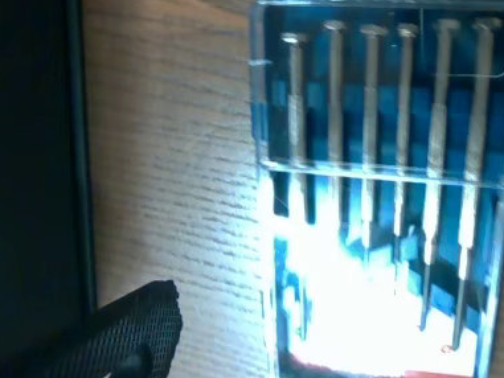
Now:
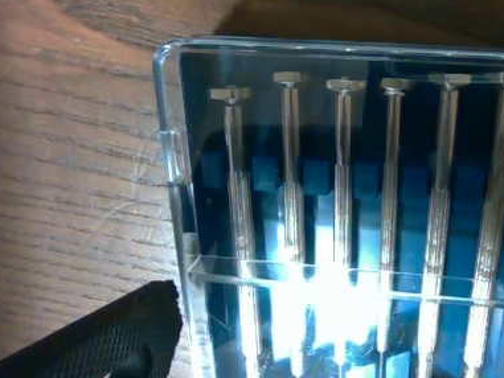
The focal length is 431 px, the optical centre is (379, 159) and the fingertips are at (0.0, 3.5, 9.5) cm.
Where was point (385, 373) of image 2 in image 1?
[400, 252]
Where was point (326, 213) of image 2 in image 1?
[358, 124]
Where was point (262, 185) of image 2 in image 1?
[313, 104]
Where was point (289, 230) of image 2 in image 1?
[331, 136]
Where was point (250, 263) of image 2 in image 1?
[302, 162]
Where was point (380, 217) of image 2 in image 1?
[394, 128]
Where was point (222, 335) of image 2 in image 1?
[283, 211]
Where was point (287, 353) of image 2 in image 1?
[328, 226]
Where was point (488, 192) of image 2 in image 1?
[472, 108]
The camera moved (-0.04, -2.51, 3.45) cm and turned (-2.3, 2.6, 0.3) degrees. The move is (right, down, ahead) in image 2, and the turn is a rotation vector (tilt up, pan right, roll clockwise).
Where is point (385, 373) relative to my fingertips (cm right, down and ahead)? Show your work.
Same point in image 1: (400, 252)
Lens distortion: small
Without the rotation = (400, 252) rotated by (2.3, -2.6, -0.3) degrees = (381, 234)
Disparity in y = 234 - 373 = -139 px
Pixels from centre = 234 - 159 = 75 px
Depth = (focal length * move down - pixels from centre * move ahead) / disparity = (431 * (-2.51) - 75 * 3.45) / (-139) = (-1081.81 - 258.75) / (-139) = -1340.56 / (-139) = 9.6 cm
Right of the camera = (x - centre x) * depth / focal length = (385 - 379) * 9.6 / 431 = 0.1 cm
Down from the camera = (y - centre y) * depth / focal length = (373 - 159) * 9.6 / 431 = 4.8 cm
From the fingertips = (right, down, depth) - fingertips = (0.1, 4.8, 9.6) - (0.0, 3.5, 9.5) = (0.1, 1.3, 0.1) cm
Would the fingertips close on that exact spot? maybe
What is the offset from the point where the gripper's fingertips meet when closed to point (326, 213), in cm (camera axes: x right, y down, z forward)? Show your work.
Same point in image 1: (358, 124)
Lens distortion: small
Without the rotation = (358, 124) rotated by (2.3, -2.6, -0.3) degrees = (338, 107)
Disparity in y = 107 - 213 = -106 px
Pixels from centre = 107 - 159 = -52 px
Depth = (focal length * move down - pixels from centre * move ahead) / disparity = (431 * (-2.51) - (-52) * 3.45) / (-106) = (-1081.81 - (-179.4)) / (-106) = -902.41 / (-106) = 8.5 cm
Right of the camera = (x - centre x) * depth / focal length = (326 - 379) * 8.5 / 431 = -1.0 cm
Down from the camera = (y - centre y) * depth / focal length = (213 - 159) * 8.5 / 431 = 1.1 cm
From the fingertips = (right, down, depth) - fingertips = (-1.0, 1.1, 8.5) - (0.0, 3.5, 9.5) = (-1.0, -2.4, -1.0) cm
Would the fingertips close on that exact spot? no
